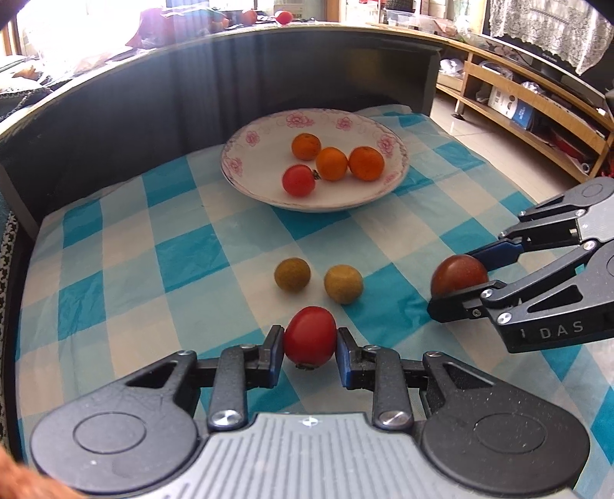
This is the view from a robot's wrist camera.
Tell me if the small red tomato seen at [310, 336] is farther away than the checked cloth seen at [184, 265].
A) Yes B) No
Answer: B)
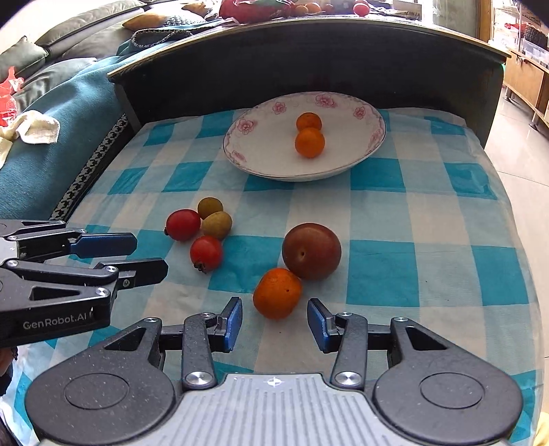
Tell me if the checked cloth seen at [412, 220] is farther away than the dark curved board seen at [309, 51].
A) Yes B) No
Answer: B)
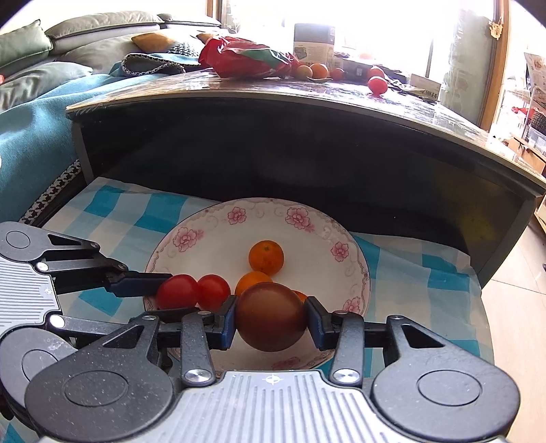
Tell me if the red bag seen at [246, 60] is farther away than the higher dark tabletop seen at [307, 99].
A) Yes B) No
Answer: A)
